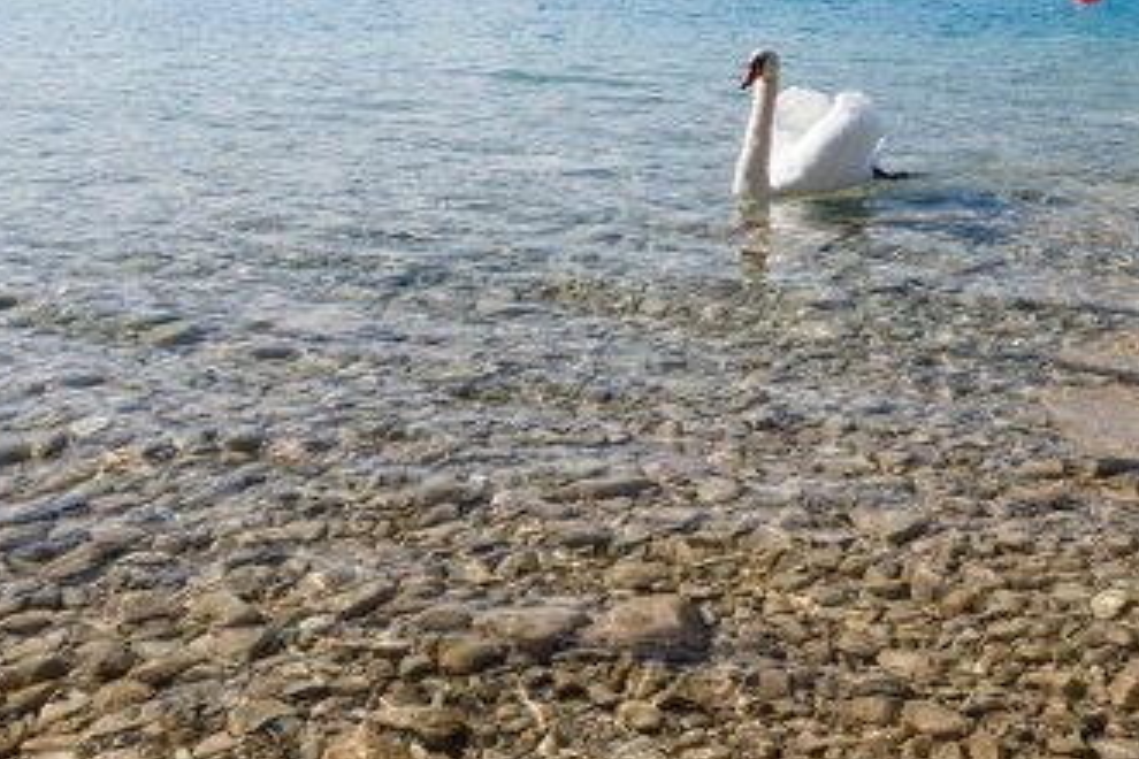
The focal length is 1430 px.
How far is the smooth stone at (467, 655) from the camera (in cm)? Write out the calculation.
Edge pixels: (436, 661), (504, 648)
True size ≈ 23.9 cm
Size in pixels = √((504 - 436)² + (661 - 648)²) = 69 px
Distance = focal length × true size / size in pixels = 1430 × 23.9 / 69 = 495.3 cm
